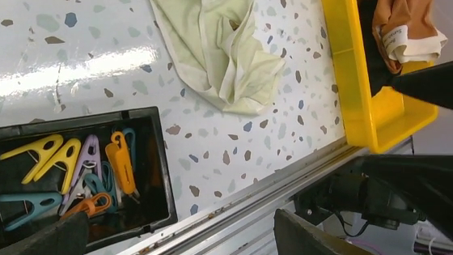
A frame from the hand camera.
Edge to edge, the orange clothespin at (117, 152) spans 0.021 meters.
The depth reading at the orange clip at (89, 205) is 0.303 meters.
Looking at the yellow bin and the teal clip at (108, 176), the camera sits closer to the teal clip.
